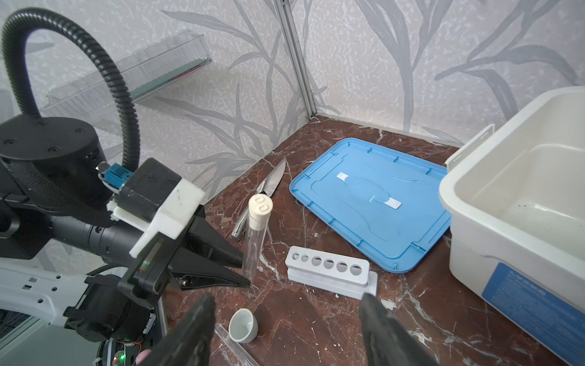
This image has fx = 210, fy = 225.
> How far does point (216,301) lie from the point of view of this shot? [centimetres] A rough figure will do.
43 cm
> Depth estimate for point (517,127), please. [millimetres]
243 mm
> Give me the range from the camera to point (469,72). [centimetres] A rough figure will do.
41 cm
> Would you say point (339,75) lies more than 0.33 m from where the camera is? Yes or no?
Yes
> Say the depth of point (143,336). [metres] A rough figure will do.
0.41 m
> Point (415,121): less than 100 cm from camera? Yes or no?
Yes
